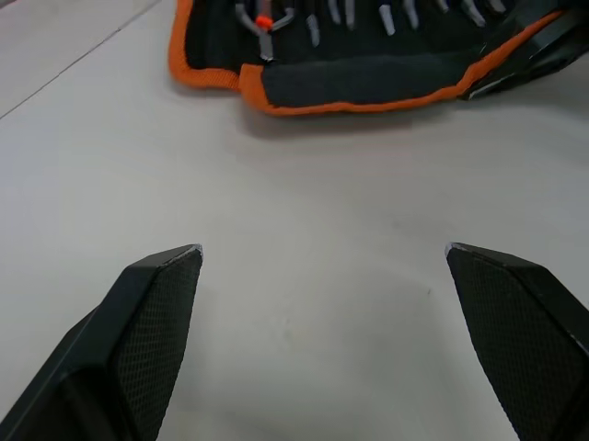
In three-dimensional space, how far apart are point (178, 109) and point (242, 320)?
11.1 cm
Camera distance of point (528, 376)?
6.7 cm
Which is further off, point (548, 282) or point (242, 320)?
point (242, 320)
